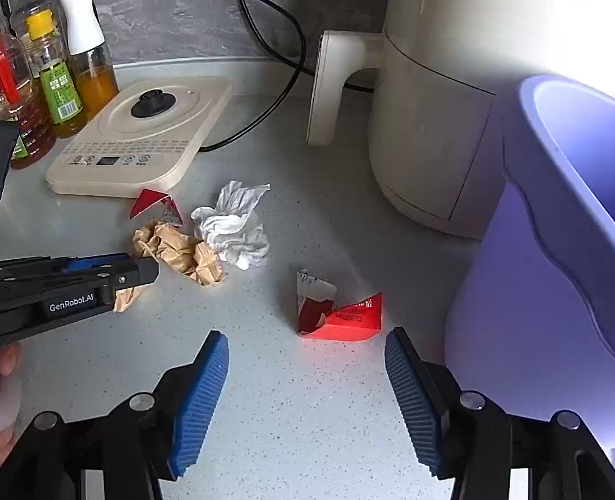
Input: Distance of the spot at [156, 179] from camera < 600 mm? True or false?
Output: True.
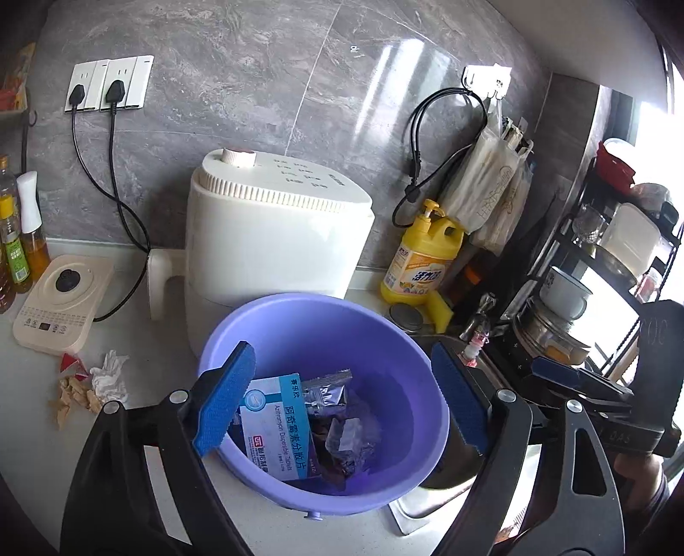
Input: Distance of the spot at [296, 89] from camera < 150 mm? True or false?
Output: False.
